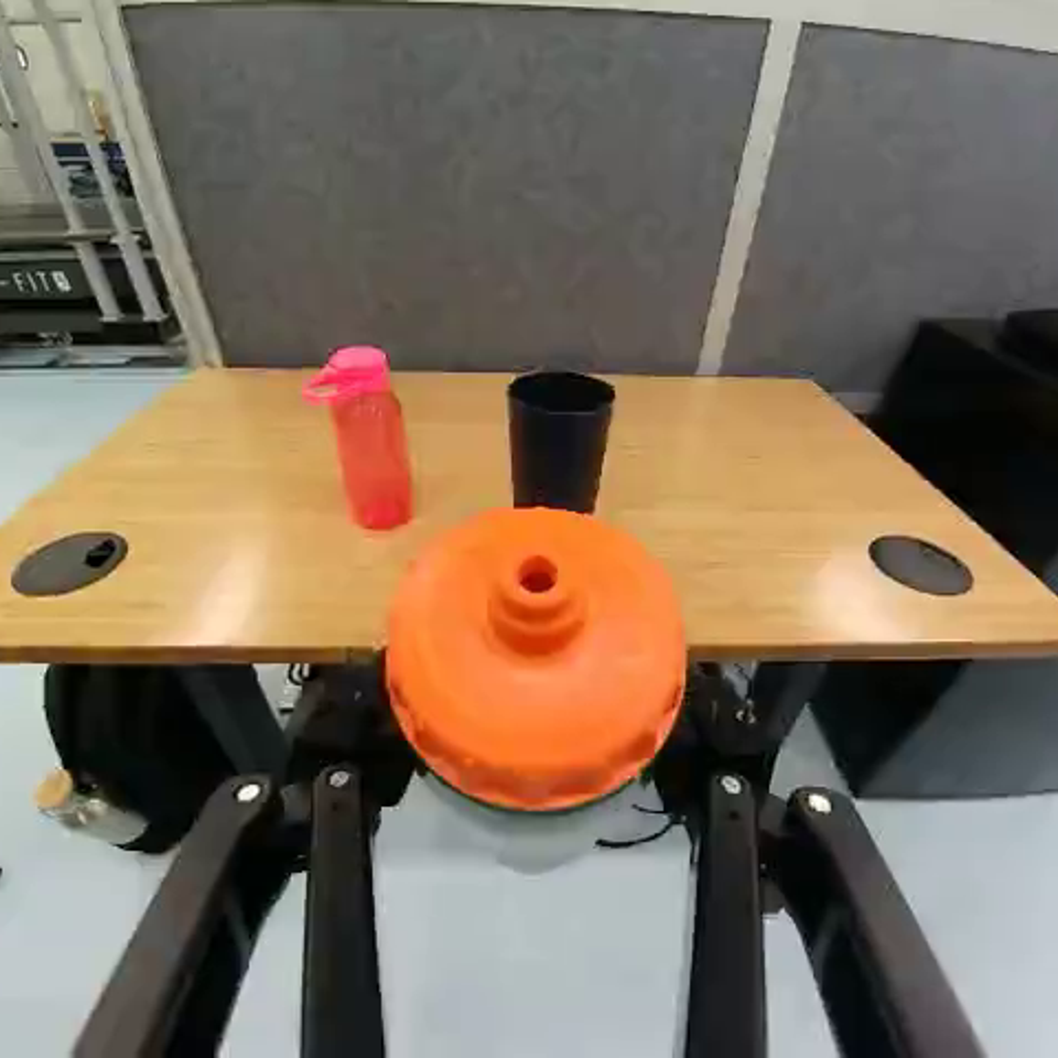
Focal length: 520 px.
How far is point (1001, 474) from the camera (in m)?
0.735
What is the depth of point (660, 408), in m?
0.817
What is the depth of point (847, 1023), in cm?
9.4
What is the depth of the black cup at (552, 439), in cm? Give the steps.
Actual span: about 8.0 cm
Edges: (509, 435), (605, 445)
Span in pixels = sqrt((605 - 509)^2 + (445 - 435)^2) = 97 px
Distance from the camera = focal length * actual span / span in pixels = 520 * 8.0 / 97 = 42.9 cm
